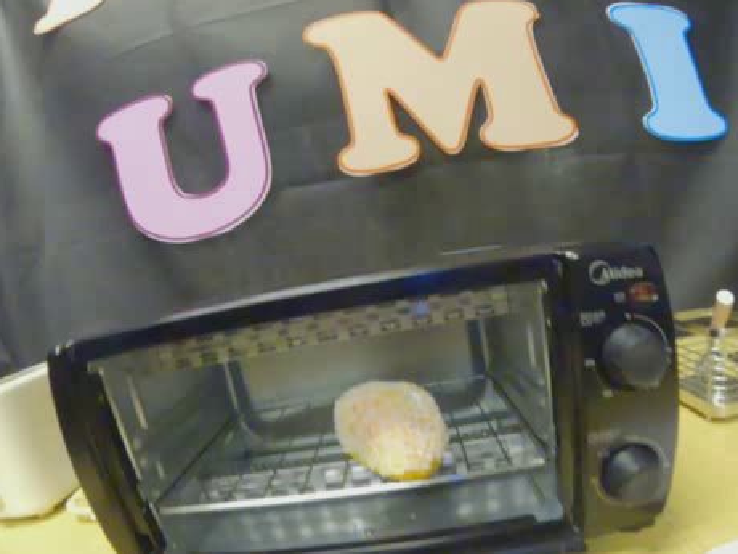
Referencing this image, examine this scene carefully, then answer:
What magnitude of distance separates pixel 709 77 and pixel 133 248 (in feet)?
3.191

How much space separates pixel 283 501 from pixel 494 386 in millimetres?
218

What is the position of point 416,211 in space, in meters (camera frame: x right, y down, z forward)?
(0.064, -0.107, 0.726)

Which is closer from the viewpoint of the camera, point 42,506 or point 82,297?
point 42,506

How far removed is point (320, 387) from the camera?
0.464 m

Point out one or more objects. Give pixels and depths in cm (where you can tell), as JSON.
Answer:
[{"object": "wire rack", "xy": [315, 472]}, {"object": "wire basket", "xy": [722, 362]}, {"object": "black toaster oven", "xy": [629, 416], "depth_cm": 23.8}, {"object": "white toaster", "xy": [12, 442], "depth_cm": 44.3}]

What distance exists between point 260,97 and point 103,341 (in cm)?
59.5

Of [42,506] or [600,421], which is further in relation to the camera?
[42,506]

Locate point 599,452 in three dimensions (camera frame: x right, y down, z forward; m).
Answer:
(0.121, 0.099, 0.241)

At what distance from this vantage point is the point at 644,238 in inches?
27.76

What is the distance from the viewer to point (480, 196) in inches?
28.31

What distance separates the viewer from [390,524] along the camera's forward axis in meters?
0.281

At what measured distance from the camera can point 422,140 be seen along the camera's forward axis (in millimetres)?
720

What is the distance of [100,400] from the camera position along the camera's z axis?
0.262 meters

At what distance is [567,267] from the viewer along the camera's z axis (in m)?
0.238

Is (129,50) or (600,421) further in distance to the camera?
(129,50)

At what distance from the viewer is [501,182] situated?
2.350 feet

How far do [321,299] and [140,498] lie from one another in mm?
177
